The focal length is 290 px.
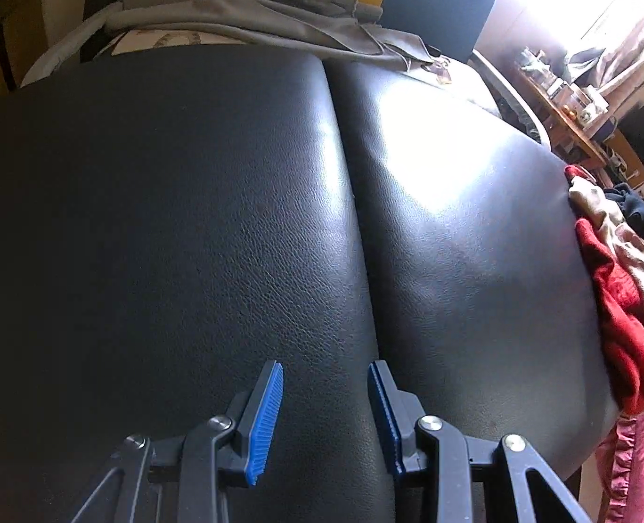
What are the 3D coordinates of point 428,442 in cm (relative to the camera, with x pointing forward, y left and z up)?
(6.8, -3.1, -5.1)

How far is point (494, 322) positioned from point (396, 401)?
0.17 meters

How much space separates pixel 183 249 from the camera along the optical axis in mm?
165

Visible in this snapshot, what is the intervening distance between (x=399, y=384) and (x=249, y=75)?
323 millimetres

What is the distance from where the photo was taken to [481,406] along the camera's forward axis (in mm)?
173

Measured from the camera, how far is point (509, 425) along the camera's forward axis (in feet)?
0.56

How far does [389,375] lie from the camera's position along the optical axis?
0.10 m

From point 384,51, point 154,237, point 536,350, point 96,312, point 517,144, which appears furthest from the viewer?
point 384,51

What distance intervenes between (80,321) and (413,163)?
0.30 meters

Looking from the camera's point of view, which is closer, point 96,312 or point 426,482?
point 426,482

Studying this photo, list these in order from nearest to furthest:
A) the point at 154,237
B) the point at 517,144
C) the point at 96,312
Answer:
the point at 96,312
the point at 154,237
the point at 517,144

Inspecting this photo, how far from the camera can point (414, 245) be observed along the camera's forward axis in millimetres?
216

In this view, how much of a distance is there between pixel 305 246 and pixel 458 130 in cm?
29.3

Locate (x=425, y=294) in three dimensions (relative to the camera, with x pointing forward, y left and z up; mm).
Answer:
(200, -75, -23)

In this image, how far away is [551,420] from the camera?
0.18 meters

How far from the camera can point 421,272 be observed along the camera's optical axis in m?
0.21

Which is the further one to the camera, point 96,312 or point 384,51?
point 384,51

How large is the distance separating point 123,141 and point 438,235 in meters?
0.28

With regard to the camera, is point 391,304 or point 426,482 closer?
point 426,482

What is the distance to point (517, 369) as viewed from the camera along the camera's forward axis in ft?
0.64

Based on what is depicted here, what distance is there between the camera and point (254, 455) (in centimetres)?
6.8

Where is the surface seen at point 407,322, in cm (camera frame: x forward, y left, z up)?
(18.7, -5.8, -4.1)

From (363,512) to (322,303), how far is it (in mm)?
133
